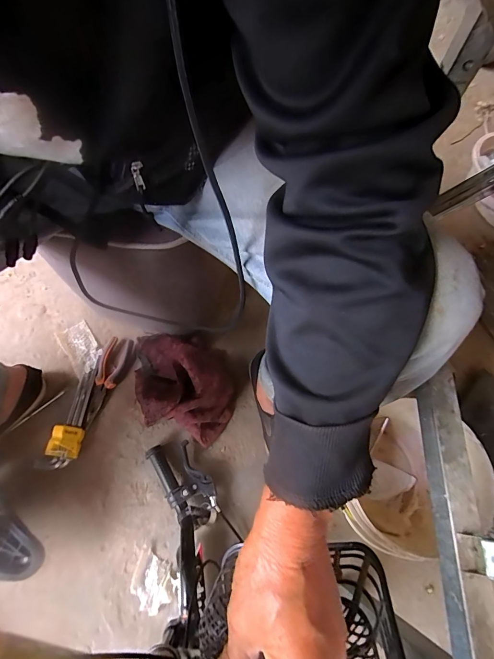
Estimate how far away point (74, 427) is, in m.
0.620
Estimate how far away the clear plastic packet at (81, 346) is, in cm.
71.5
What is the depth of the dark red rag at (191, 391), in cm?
63.4
